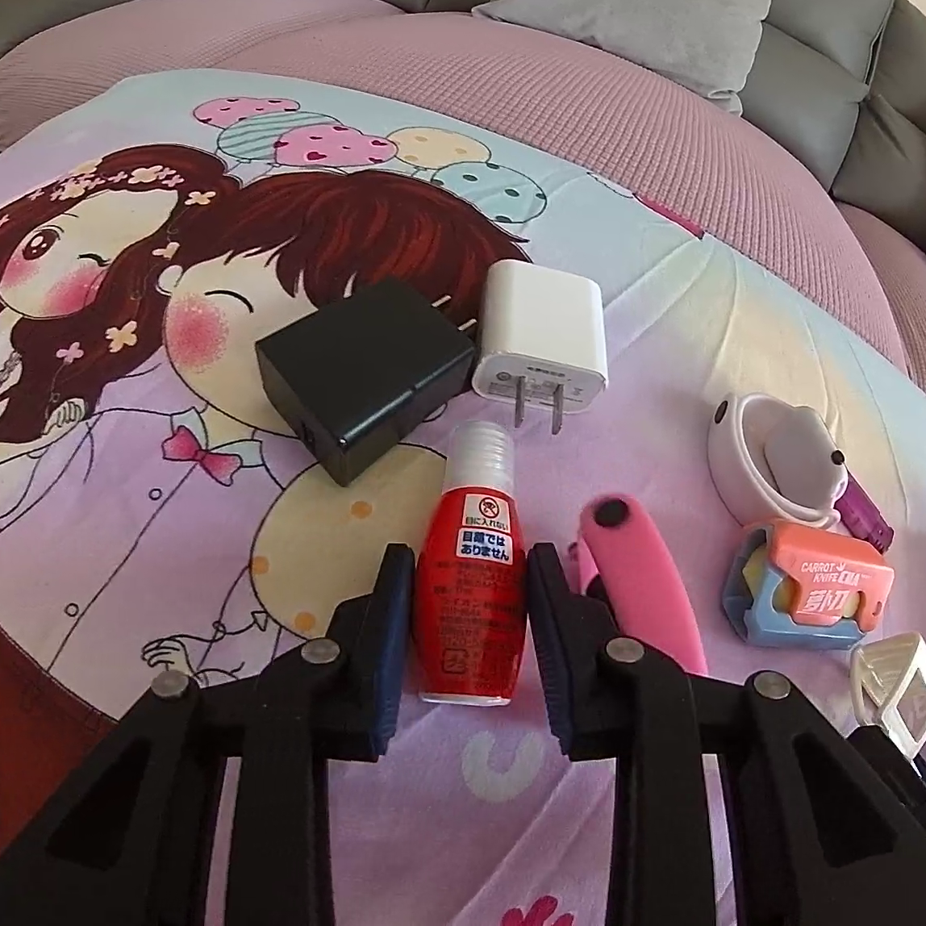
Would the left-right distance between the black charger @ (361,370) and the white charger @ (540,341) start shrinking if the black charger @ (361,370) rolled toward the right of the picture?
yes
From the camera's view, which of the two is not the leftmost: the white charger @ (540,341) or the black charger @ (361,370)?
the white charger
